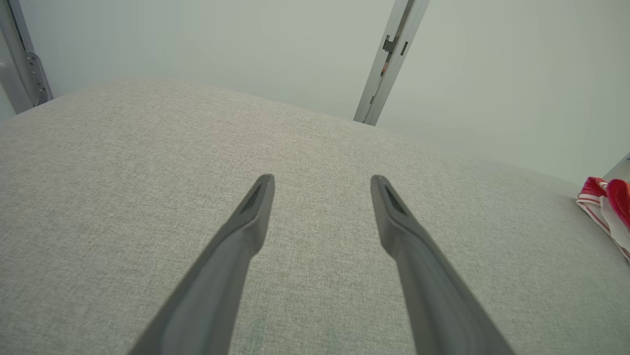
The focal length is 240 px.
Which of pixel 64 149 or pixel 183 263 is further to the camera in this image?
pixel 64 149

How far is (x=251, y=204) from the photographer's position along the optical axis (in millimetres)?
86

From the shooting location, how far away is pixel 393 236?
0.079 m

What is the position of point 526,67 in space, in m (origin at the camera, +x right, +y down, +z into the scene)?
(0.601, -0.287, 0.653)

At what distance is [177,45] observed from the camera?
0.633 m

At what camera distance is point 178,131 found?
11.18 inches

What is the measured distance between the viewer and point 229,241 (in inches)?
2.80

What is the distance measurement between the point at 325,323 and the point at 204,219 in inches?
4.89

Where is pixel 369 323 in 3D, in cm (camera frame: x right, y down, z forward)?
(3.9, 11.0, 16.9)

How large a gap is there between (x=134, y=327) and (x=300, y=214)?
141 millimetres

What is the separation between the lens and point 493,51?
2.072 feet

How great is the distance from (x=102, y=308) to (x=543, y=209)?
0.512m

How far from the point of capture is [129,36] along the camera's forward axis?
61.9cm

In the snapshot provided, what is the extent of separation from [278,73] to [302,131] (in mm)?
399

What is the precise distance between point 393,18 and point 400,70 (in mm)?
132

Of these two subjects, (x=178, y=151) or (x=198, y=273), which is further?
(x=178, y=151)

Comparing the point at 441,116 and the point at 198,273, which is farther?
the point at 441,116

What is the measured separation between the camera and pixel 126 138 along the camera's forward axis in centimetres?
25.6

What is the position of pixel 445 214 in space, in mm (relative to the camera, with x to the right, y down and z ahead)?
(151, 52, 273)

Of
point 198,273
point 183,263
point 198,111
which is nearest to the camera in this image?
point 198,273

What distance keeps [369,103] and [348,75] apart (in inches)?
4.31

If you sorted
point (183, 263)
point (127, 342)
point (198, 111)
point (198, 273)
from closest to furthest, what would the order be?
point (198, 273) → point (127, 342) → point (183, 263) → point (198, 111)

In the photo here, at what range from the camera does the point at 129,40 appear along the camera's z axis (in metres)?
0.626
